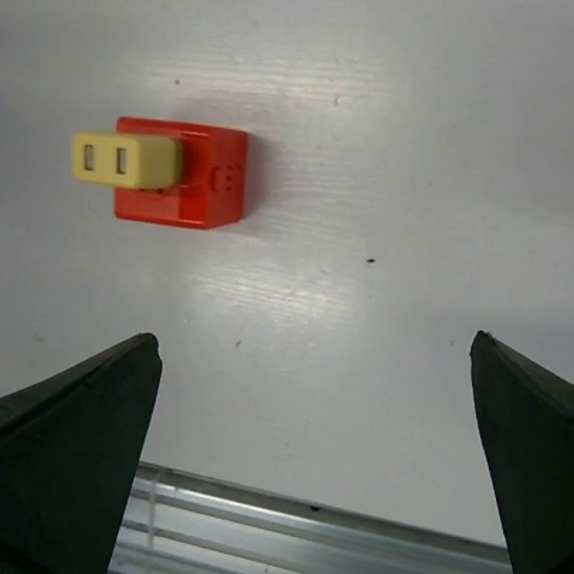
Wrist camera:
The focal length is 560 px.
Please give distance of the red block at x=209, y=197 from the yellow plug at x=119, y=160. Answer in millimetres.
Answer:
About 56 mm.
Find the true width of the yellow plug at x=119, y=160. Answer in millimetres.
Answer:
About 25 mm.
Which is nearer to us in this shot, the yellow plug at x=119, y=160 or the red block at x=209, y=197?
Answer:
The yellow plug.
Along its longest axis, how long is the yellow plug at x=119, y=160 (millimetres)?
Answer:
About 53 mm.
